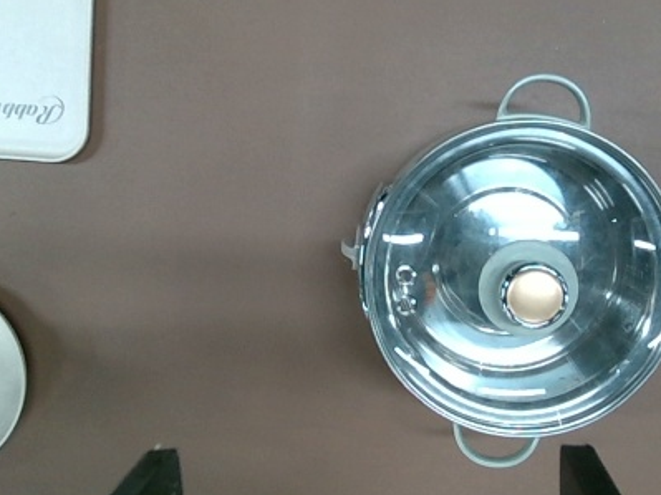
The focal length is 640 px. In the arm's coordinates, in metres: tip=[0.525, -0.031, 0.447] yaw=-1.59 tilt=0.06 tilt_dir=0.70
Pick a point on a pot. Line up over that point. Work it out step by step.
Pot: pixel (524, 287)
Spot straight below the gripper: (411, 274)
Gap right in the image ≈ 0.077 m
Gap up in the image ≈ -0.003 m
Image right, in the arm's axes = (cos(yaw), sin(yaw)) = (cos(-1.59), sin(-1.59)) = (-0.019, -1.000)
Image up, in the arm's axes = (-sin(yaw), cos(yaw)) = (1.000, -0.019)
Move = gap right * image right + gap up * image up = 0.077 * (-0.019, -1.000) + (-0.003) * (1.000, -0.019) = (-0.004, -0.077) m
New position = tip + move = (0.525, -0.031) + (-0.004, -0.077) = (0.521, -0.108) m
Distance to move = sqrt((-0.004)^2 + (-0.077)^2) = 0.077 m
Lined up already (within 0.02 m)? 0.077 >= 0.02, so no
